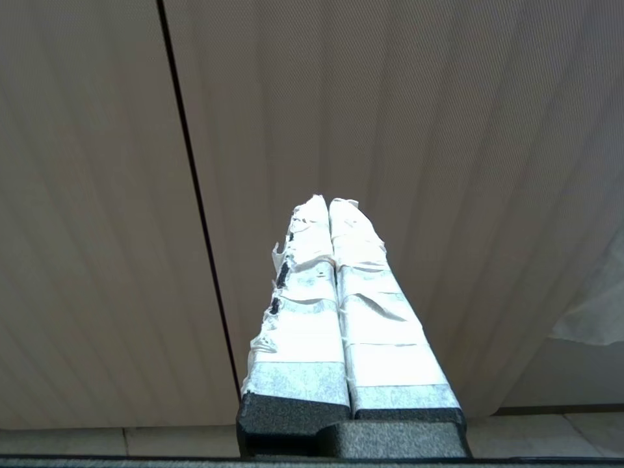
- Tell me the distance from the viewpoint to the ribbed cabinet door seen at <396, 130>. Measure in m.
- Approx. 0.338 m
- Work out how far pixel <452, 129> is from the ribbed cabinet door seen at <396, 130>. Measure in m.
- Approx. 0.045 m
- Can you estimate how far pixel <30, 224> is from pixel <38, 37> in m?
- Approx. 0.179 m
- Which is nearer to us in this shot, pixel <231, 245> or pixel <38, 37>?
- Pixel <38, 37>
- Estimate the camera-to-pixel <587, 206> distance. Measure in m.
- Approx. 0.406 m
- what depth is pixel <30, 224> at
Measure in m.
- Approx. 0.380 m
